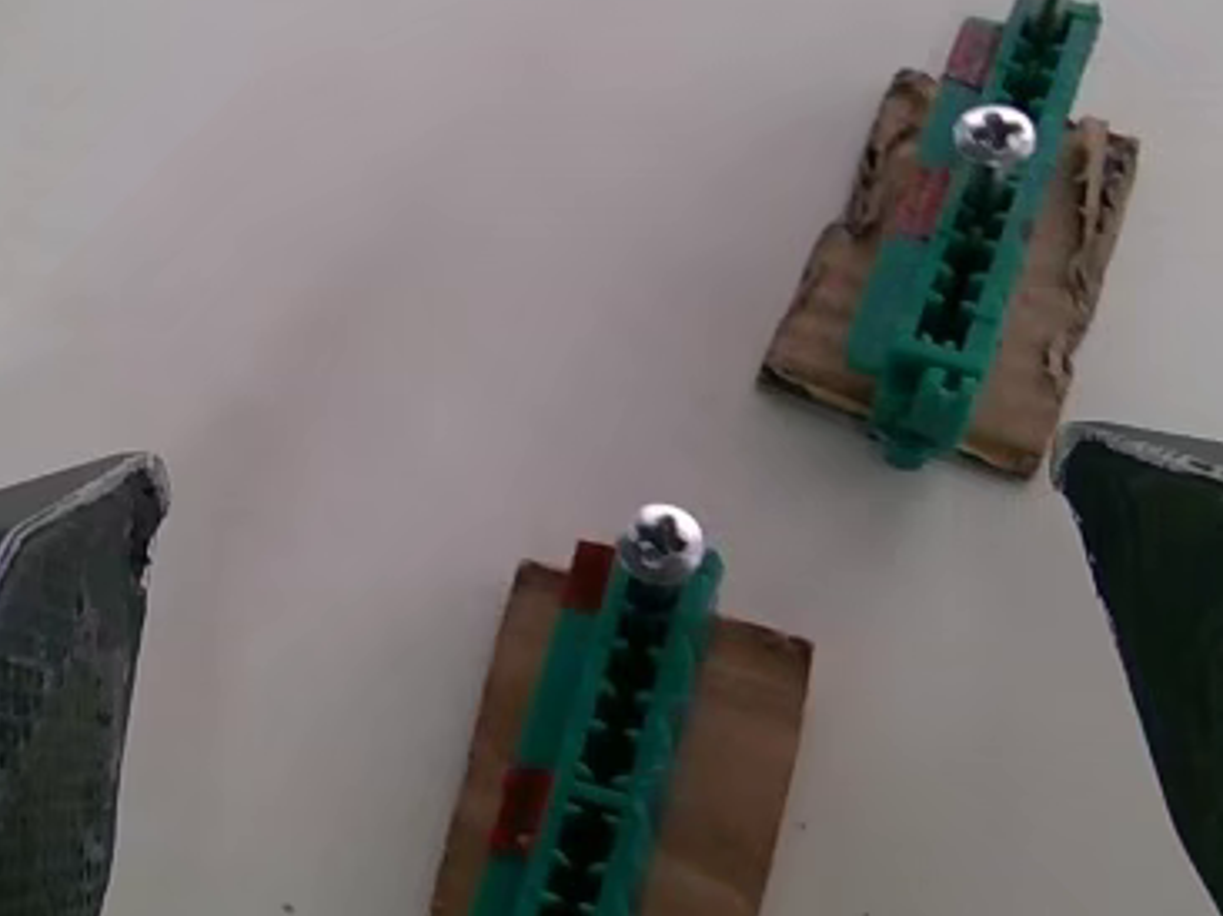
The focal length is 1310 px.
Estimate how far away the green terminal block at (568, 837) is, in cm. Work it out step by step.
Physical size ~ 1.2 cm
Edge pixels: (499, 819), (651, 859)
Size in the image = sqrt((651 - 499)**2 + (859 - 819)**2) = 157 px
Distance from the camera = focal length * physical size / size in the image = 1310 * 1.2 / 157 = 10.0 cm
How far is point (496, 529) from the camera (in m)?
0.125
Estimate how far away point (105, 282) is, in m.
0.140
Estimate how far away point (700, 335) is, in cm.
13.0
